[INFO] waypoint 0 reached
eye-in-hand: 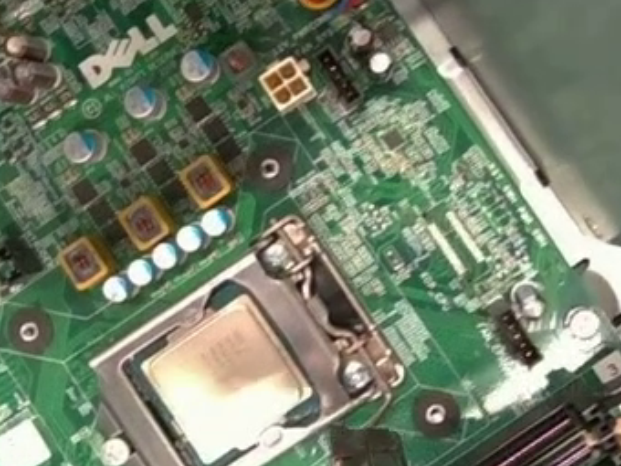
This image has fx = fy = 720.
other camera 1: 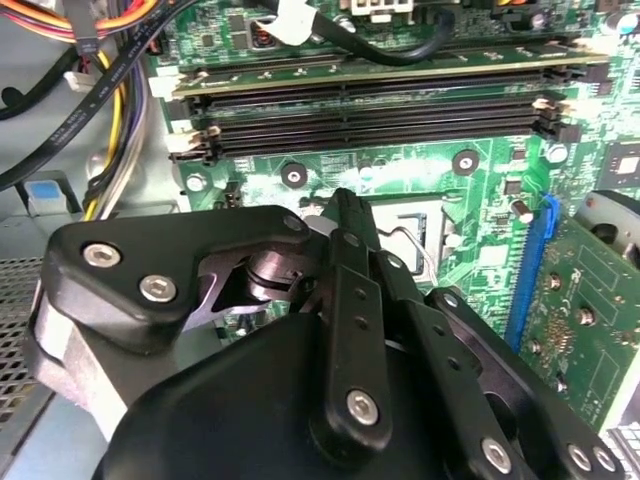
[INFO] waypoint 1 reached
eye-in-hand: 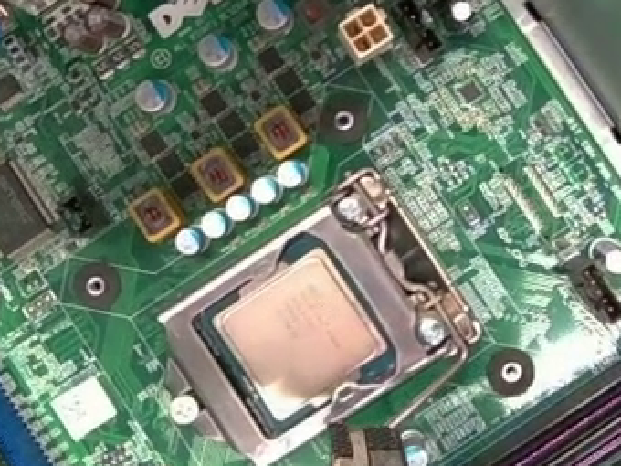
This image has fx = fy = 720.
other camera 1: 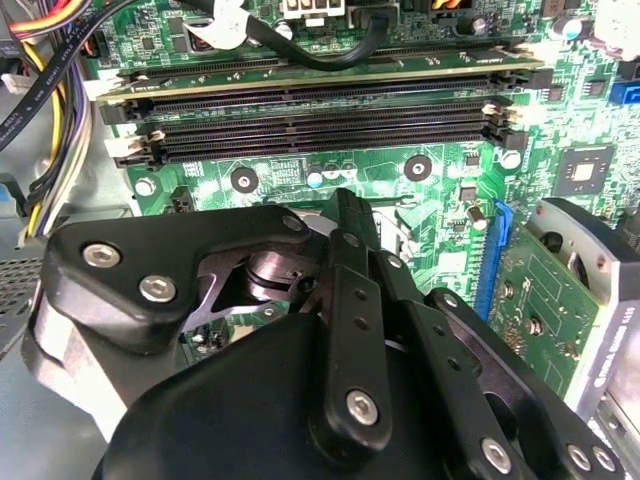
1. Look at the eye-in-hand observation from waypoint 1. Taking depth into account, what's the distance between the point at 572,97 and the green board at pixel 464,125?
30 millimeters
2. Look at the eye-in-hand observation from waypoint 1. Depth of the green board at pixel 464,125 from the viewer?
179 millimeters
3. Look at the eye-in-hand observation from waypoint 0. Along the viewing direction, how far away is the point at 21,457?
192 millimeters
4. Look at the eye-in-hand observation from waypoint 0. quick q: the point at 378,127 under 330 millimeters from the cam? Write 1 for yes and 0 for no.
1
